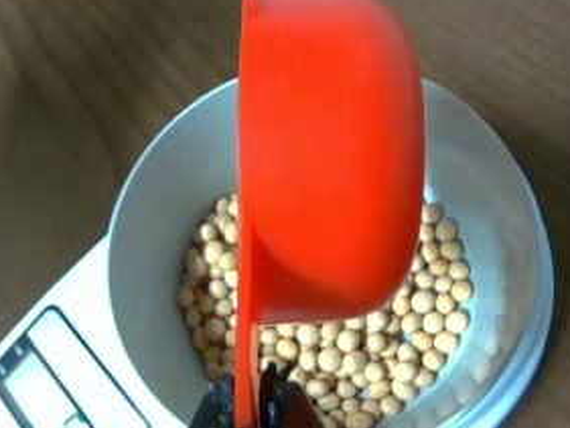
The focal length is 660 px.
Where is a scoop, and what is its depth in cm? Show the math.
Location: (329, 78)
Edges: (241, 209), (417, 211)
Size in pixels = sqrt((417 - 241)^2 + (211 - 209)^2) = 176 px
Actual size: about 2.6 cm
Distance = focal length * actual size / size in pixels = 660 * 2.6 / 176 = 9.8 cm
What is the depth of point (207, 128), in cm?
21.4
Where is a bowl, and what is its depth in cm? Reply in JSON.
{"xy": [185, 171], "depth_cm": 21.6}
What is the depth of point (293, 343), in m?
0.205
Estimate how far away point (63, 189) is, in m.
0.313
